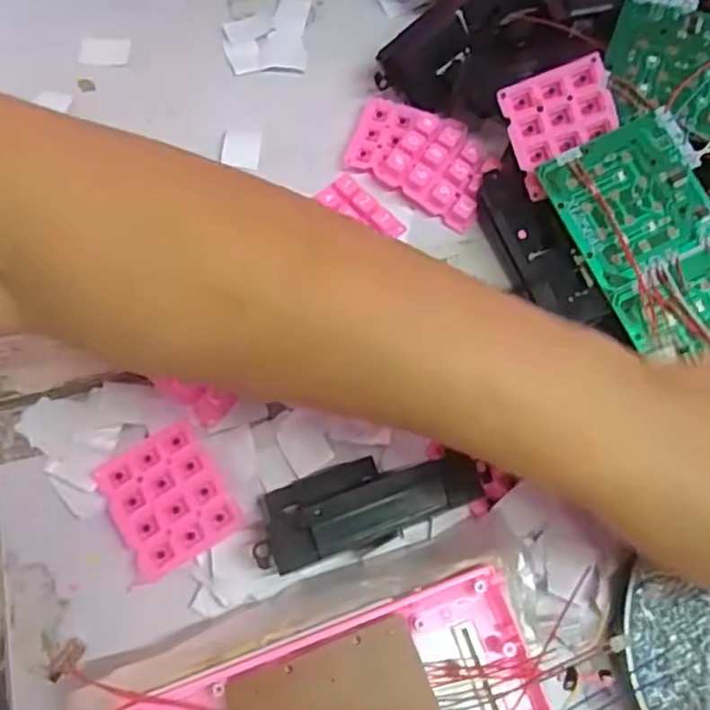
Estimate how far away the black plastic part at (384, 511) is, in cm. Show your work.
Opposite edges: (264, 542), (482, 476)
Real size ≈ 10.3 cm
Apparent size = sqrt((482 - 264)^2 + (542 - 476)^2) = 228 px
Focal length ≈ 670 px
Depth = focal length * real size / apparent size = 670 * 10.3 / 228 = 30.3 cm
